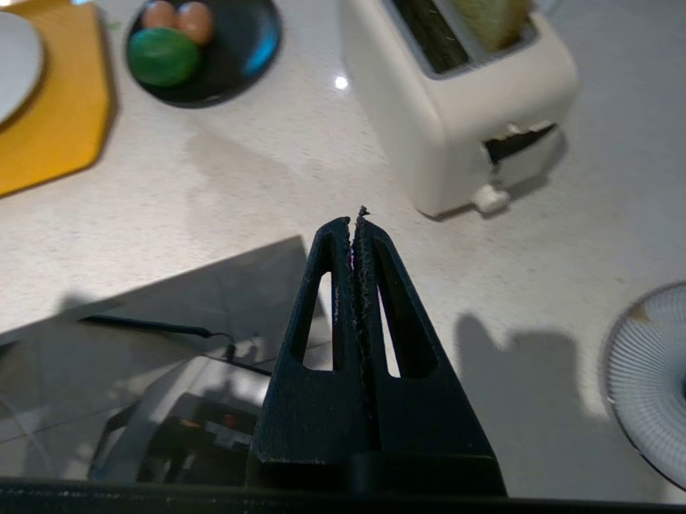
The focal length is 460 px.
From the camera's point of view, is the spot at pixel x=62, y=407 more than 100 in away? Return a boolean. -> False
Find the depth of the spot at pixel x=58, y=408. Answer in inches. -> It's about 46.3 in away.
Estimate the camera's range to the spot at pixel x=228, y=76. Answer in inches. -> Roughly 21.4 in.
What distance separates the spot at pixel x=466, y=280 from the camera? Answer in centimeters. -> It's 46.2 cm away.
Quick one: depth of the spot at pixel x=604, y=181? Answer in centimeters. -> The spot at pixel x=604, y=181 sits about 48.1 cm away.
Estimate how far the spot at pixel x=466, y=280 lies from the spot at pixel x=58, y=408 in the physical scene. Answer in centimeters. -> Close to 121.4 cm.
